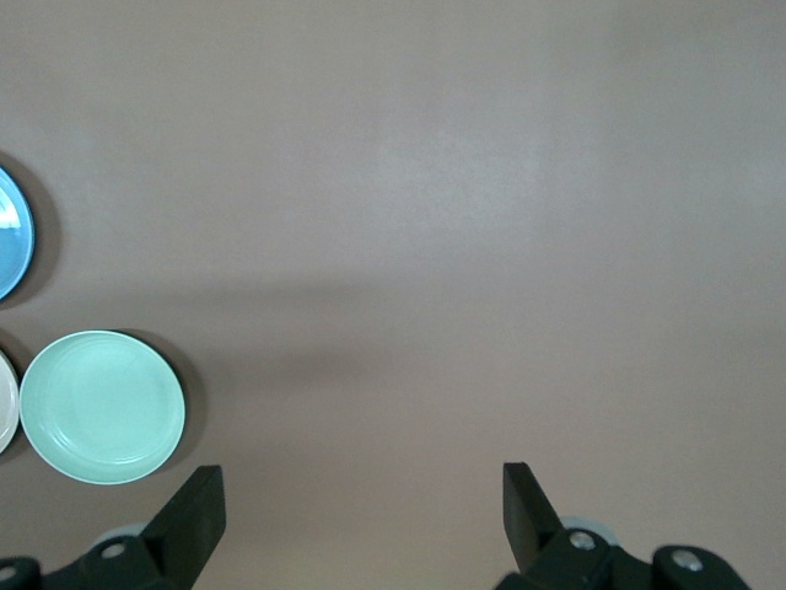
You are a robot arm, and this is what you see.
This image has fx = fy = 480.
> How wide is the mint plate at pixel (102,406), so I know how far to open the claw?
Around 7.7 inches, I'd say.
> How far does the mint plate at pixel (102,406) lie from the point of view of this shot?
The depth is 23.5 inches.
